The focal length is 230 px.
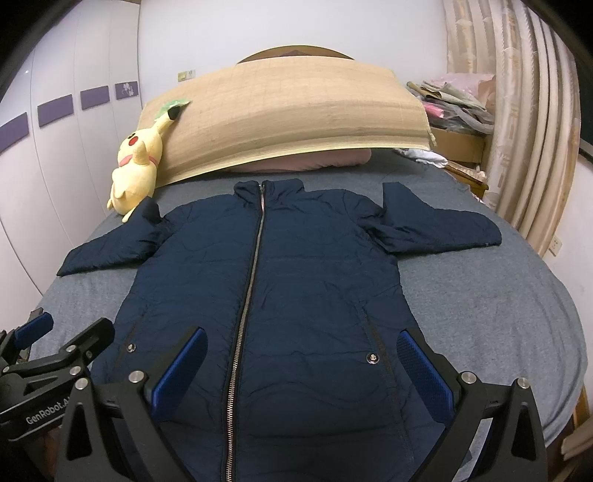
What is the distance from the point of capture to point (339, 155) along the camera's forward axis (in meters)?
0.698

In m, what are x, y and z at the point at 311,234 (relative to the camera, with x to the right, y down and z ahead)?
(0.018, -0.042, 0.390)

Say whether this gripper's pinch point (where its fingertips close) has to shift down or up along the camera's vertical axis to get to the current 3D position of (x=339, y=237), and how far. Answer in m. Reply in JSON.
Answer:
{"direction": "up", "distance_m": 0.072}

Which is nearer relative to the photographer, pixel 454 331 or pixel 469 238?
pixel 454 331

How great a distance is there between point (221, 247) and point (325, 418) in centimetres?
31.0

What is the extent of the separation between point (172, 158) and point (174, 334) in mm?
643

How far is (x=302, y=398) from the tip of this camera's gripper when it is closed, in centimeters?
11.2

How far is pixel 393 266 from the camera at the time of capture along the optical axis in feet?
1.107

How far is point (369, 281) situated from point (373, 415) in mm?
184

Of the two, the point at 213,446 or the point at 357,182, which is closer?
the point at 213,446

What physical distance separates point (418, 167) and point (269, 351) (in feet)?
3.085

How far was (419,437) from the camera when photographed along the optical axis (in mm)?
142

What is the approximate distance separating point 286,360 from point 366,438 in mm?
116

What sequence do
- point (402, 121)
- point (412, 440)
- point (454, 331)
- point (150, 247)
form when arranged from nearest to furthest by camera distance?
point (412, 440)
point (454, 331)
point (150, 247)
point (402, 121)

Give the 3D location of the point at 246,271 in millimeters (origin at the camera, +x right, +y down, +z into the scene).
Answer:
(-82, 18, 337)

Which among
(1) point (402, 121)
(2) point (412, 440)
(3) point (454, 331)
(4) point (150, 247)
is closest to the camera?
(2) point (412, 440)

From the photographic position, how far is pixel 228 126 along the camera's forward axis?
1.919 ft

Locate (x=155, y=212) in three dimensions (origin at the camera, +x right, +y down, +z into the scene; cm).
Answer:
(-32.6, -10.5, 42.9)

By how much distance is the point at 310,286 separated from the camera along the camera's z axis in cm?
30.7

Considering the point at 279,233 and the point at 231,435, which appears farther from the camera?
the point at 279,233

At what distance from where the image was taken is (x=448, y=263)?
0.352 m

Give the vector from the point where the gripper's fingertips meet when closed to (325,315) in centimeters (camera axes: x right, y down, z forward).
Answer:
(2.9, 3.1, 13.7)

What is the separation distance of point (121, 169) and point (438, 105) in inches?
61.21

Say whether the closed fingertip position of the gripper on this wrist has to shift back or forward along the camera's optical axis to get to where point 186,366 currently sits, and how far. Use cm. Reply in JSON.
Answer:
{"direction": "back", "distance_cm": 4.9}

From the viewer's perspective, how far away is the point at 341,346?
0.233 m

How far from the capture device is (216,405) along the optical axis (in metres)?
0.178

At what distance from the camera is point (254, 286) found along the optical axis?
312 mm
